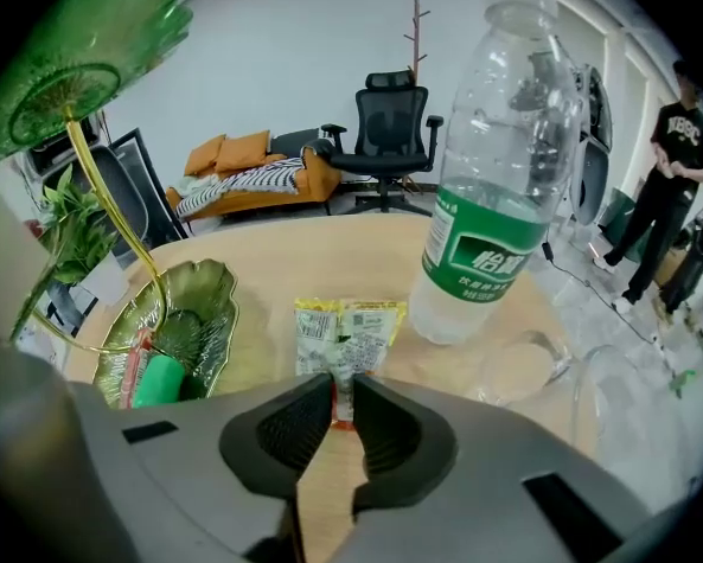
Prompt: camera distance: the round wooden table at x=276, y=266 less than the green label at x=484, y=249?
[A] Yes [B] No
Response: B

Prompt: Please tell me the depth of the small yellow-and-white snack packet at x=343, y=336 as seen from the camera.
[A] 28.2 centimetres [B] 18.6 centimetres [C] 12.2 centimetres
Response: C

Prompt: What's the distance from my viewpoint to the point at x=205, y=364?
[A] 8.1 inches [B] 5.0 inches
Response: B

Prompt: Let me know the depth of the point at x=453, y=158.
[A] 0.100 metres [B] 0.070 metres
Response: B

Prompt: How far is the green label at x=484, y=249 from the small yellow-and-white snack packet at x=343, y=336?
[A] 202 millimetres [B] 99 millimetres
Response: B

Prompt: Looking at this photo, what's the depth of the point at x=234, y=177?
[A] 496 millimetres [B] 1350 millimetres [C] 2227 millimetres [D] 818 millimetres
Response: B

